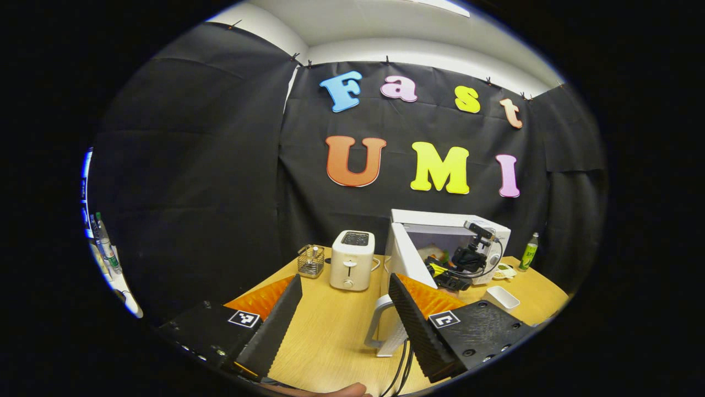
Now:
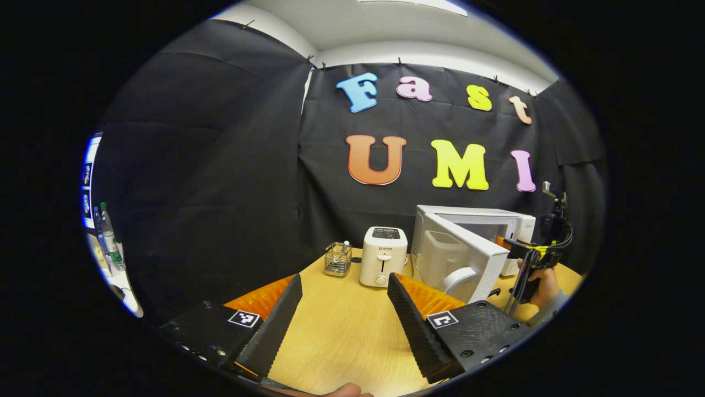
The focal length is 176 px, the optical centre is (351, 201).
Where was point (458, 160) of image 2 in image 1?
[439, 163]
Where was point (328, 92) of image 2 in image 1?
[311, 91]
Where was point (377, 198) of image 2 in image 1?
[354, 200]
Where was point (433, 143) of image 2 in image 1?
[414, 145]
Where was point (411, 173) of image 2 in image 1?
[389, 175]
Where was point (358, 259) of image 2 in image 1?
[330, 262]
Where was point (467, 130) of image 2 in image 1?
[451, 133]
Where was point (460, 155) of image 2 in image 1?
[442, 158]
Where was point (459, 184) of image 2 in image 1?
[438, 187]
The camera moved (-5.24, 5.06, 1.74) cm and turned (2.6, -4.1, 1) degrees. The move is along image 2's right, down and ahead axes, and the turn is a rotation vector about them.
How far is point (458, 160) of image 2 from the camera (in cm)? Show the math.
In image 1: (439, 163)
Lens distortion: too large to triangulate
Estimated depth ≈ 81.9 cm
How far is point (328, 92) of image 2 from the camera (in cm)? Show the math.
In image 1: (311, 91)
Lens distortion: too large to triangulate
Estimated depth ≈ 94.0 cm
